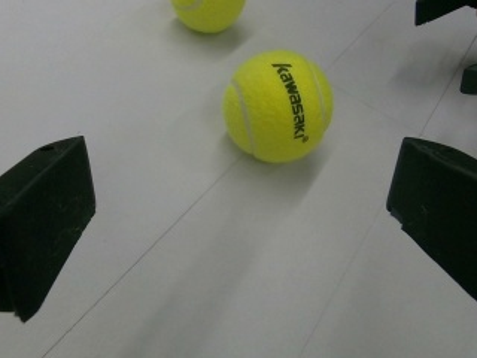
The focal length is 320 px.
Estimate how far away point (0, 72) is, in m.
0.239
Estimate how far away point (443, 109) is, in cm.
27.3
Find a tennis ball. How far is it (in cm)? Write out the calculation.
Pixel: (279, 93)
Endpoints: (278, 51), (278, 161)
Span in the image = 161 - 51 = 110 px
True span ≈ 6.2 cm
Distance from the camera = focal length × true span / span in the image = 320 × 6.2 / 110 = 18.0 cm
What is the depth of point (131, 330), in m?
0.152
